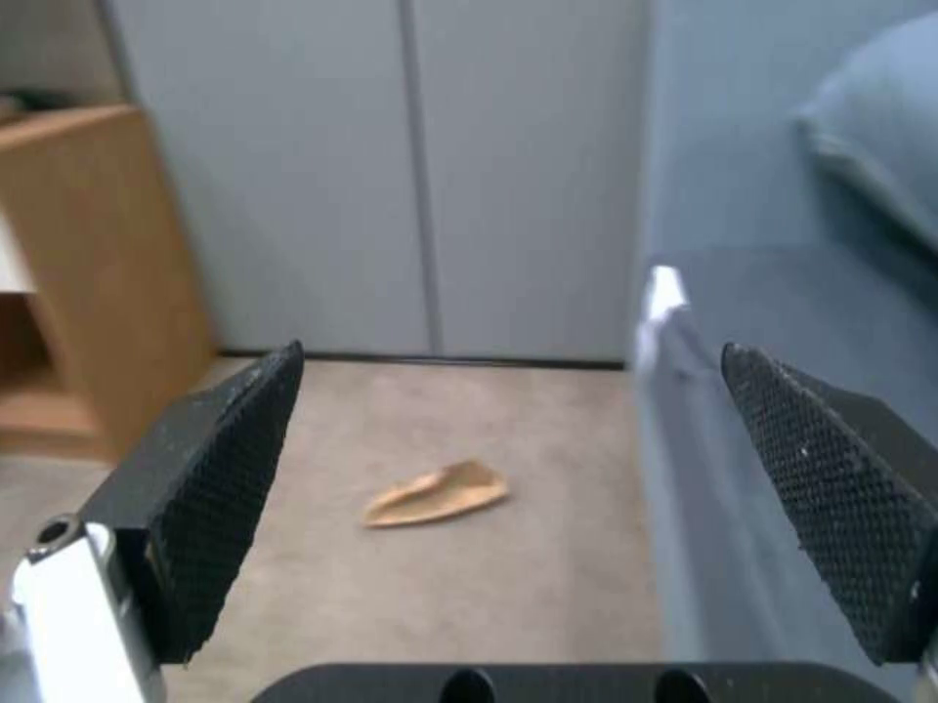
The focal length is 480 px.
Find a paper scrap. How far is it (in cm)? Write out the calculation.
Position in the image: (436, 493)
Edges: (364, 517), (501, 476)
Size in pixels = √((501 - 364)² + (517 - 476)²) = 143 px
Actual size ≈ 23.2 cm
Distance = focal length × actual size / size in pixels = 480 × 23.2 / 143 = 77.9 cm
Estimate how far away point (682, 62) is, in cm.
57.9
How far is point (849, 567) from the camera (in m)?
0.082
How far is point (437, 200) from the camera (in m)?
0.923
